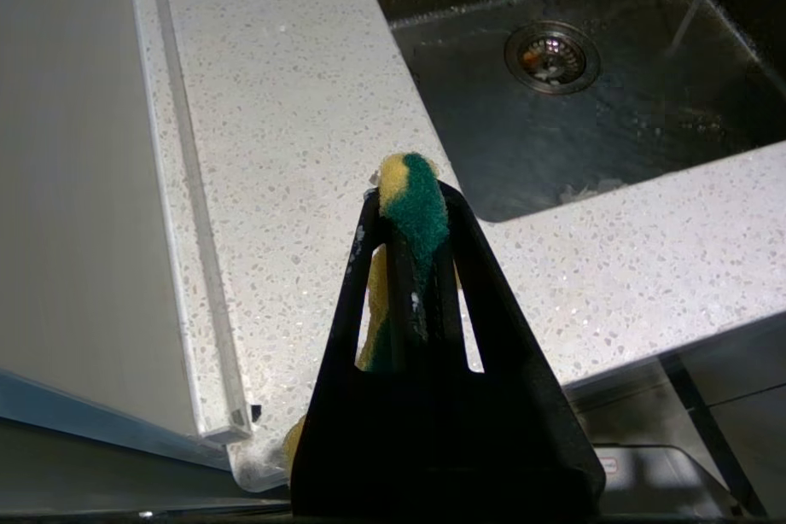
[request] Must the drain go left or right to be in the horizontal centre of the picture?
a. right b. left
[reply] b
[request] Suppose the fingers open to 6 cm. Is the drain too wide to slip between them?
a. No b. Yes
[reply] b
